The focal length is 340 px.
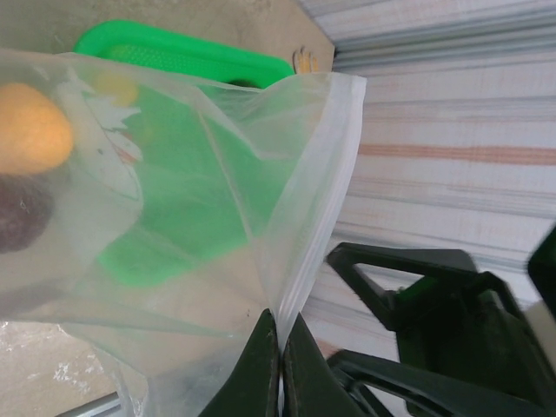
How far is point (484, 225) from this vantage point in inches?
28.04

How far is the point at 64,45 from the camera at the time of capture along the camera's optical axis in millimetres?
355

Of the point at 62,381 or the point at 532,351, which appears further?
the point at 62,381

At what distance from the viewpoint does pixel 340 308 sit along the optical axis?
0.865 m

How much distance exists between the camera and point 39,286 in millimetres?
322

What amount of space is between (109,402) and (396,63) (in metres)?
0.897

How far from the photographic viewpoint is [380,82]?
85.4cm

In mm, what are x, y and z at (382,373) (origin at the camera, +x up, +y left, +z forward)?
(-66, -42, 132)

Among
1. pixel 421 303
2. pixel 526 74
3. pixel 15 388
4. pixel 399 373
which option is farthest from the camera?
pixel 526 74

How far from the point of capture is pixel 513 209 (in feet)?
2.253

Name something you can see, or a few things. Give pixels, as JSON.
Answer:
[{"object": "bag", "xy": [174, 174]}, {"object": "zipper", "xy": [344, 174]}]

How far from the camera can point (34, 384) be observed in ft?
1.226

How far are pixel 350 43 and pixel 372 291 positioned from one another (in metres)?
0.825

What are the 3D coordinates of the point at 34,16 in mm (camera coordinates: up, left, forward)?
(188, 237, 331)

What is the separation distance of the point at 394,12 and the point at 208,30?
443mm

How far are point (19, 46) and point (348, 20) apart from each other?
67.6cm

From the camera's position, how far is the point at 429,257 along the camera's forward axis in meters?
0.184

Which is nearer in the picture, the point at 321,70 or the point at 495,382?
the point at 495,382
